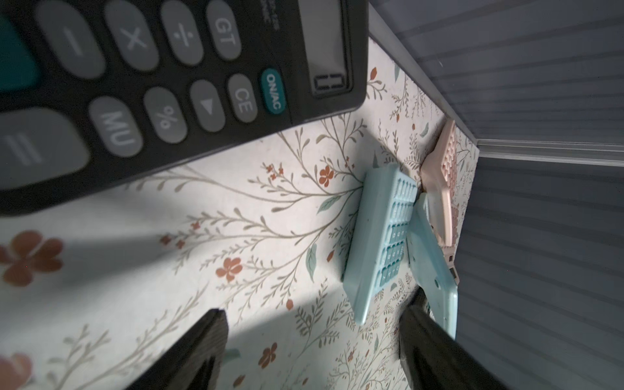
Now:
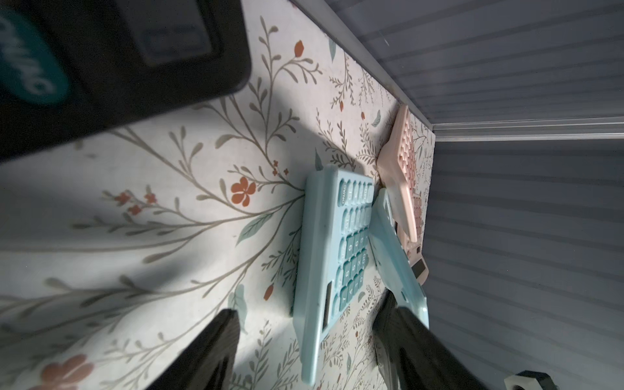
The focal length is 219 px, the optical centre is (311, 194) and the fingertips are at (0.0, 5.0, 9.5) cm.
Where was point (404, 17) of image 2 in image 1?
[459, 45]
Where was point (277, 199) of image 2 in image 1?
[345, 186]
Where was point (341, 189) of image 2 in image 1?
[394, 184]
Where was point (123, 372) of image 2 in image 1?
[252, 278]
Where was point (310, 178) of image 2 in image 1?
[369, 173]
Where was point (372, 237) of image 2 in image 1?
[411, 233]
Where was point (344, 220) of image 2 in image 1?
[392, 210]
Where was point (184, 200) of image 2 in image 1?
[295, 175]
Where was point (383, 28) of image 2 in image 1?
[439, 52]
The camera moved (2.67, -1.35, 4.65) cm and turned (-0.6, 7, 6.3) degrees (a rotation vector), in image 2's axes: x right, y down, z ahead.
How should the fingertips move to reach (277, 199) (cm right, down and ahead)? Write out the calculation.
Match in image 1: (345, 186)
Lens distortion: small
Without the rotation = (345, 186) rotated by (0.6, -7, -6.3) degrees = (317, 182)
Disparity in x = 317 - 277 = 40 px
Pixels from centre = 317 - 311 = 6 px
Depth = (focal length · move right - pixels from centre · move ahead) / disparity = (219 · 2.67 - 6 · 4.65) / 40 = (584.73 - 27.9) / 40 = 556.83 / 40 = 13.9 cm
Right of the camera = (x - centre x) · depth / focal length = (277 - 311) · 13.9 / 219 = -2.2 cm
Down from the camera = (y - centre y) · depth / focal length = (199 - 194) · 13.9 / 219 = 0.3 cm
Offset = (right, down, depth) - fingertips = (-2.2, 0.3, 13.9) - (0.0, 5.0, 9.5) = (-2.2, -4.7, 4.4) cm
Would closing now pinch that exact spot? no
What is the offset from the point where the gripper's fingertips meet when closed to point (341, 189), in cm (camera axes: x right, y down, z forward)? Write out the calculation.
Match in image 1: (394, 184)
Lens distortion: small
Without the rotation = (394, 184) rotated by (0.6, -7, -6.3) degrees = (363, 175)
Disparity in x = 363 - 341 = 22 px
Pixels from centre = 363 - 311 = 52 px
Depth = (focal length · move right - pixels from centre · move ahead) / disparity = (219 · 2.67 - 52 · 4.65) / 22 = (584.73 - 241.8) / 22 = 342.93 / 22 = 15.6 cm
Right of the camera = (x - centre x) · depth / focal length = (341 - 311) · 15.6 / 219 = 2.1 cm
Down from the camera = (y - centre y) · depth / focal length = (189 - 194) · 15.6 / 219 = -0.4 cm
Offset = (right, down, depth) - fingertips = (2.1, -0.4, 15.6) - (0.0, 5.0, 9.5) = (2.1, -5.4, 6.1) cm
Would closing now pinch that exact spot? no
